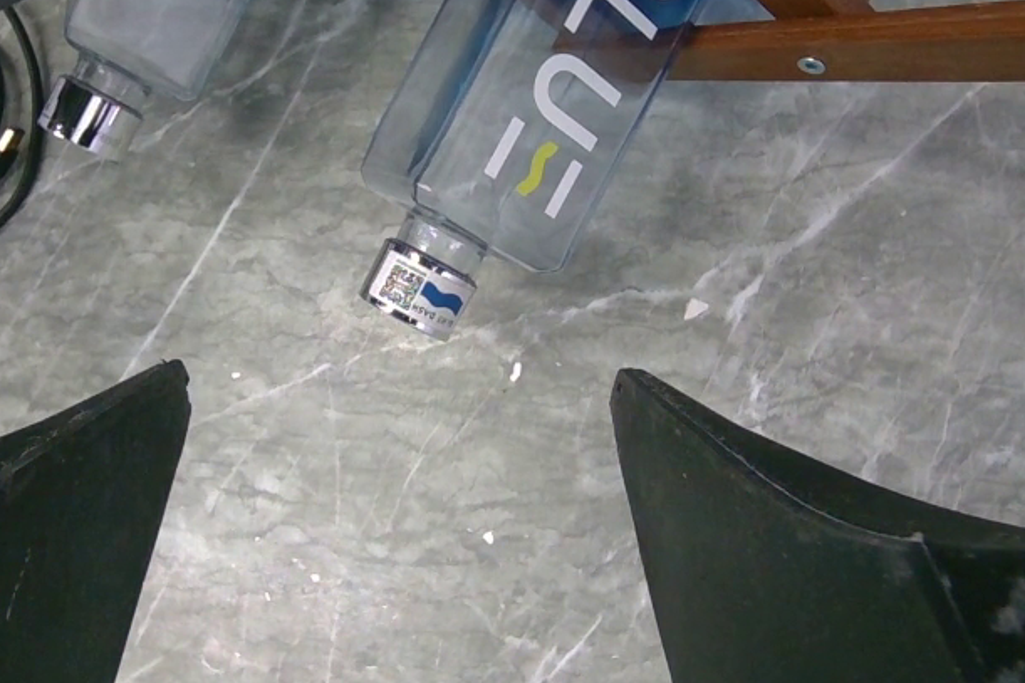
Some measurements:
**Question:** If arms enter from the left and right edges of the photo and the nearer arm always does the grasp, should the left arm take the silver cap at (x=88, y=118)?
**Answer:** Yes

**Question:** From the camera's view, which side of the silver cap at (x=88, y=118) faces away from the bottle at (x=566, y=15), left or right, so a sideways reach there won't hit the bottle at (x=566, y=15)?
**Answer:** Left

